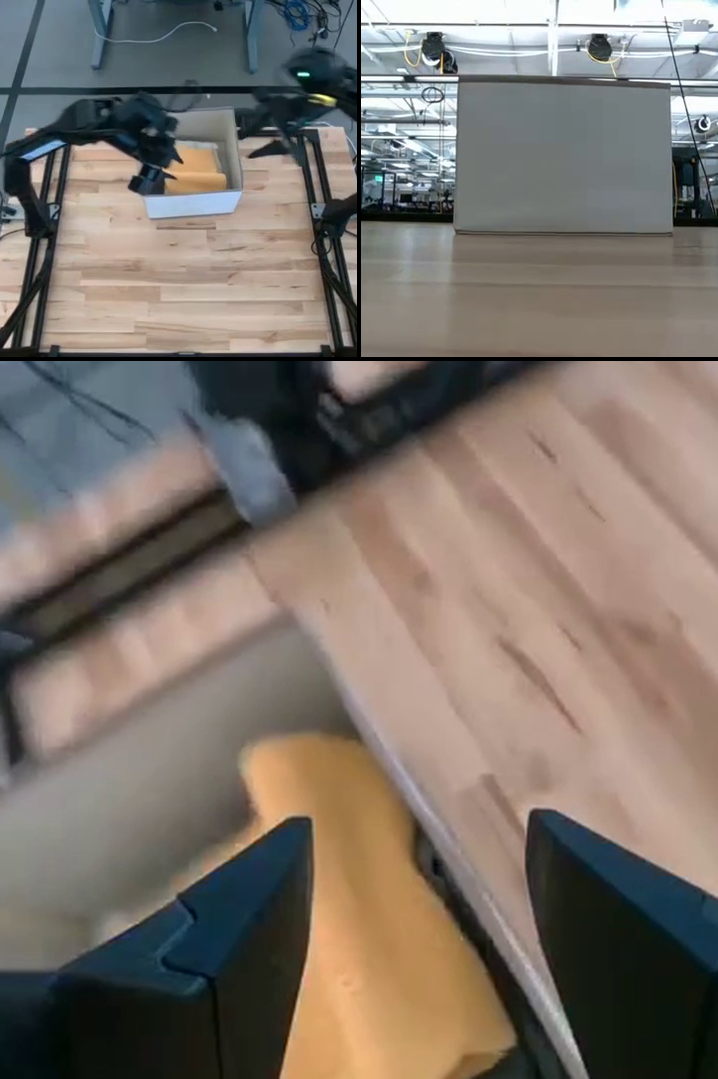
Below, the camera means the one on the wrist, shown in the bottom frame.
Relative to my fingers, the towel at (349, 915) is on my left.
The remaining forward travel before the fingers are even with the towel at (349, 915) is 13 centimetres.
